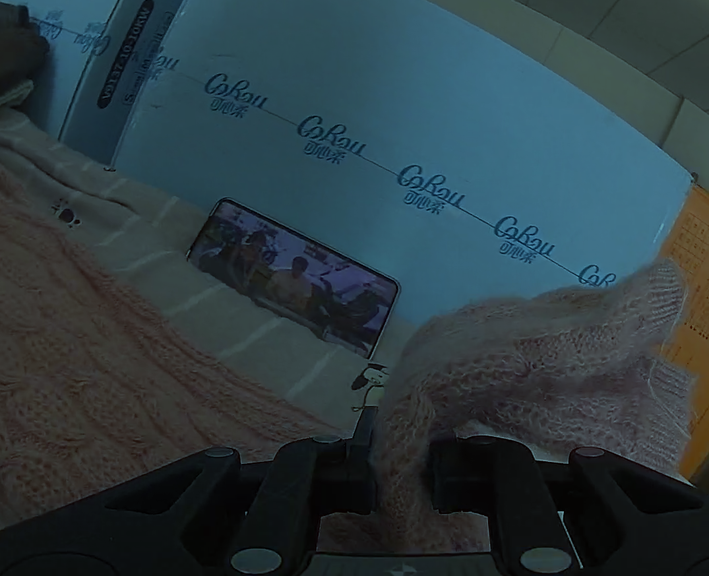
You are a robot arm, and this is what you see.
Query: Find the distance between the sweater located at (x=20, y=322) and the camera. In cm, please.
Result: 16.5 cm.
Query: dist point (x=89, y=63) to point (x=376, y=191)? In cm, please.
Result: 30.4 cm.
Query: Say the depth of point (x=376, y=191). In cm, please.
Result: 38.0 cm.
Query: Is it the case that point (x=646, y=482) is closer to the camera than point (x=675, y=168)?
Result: Yep.
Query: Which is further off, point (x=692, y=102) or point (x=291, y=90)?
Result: Point (x=692, y=102).
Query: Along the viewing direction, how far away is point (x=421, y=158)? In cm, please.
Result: 37.3 cm.
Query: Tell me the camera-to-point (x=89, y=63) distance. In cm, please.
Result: 38.4 cm.
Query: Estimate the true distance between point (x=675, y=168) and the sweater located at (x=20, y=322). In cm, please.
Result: 47.8 cm.
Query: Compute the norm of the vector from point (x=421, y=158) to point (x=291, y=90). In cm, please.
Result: 11.6 cm.
